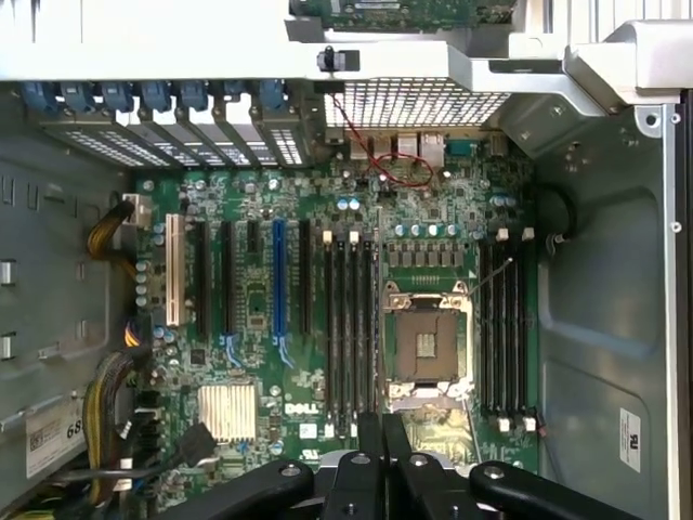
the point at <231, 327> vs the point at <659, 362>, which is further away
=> The point at <231, 327>
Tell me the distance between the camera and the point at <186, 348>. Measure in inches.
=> 13.5 inches
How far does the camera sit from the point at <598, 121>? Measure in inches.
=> 8.5 inches
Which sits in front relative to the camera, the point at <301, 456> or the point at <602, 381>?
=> The point at <602, 381>
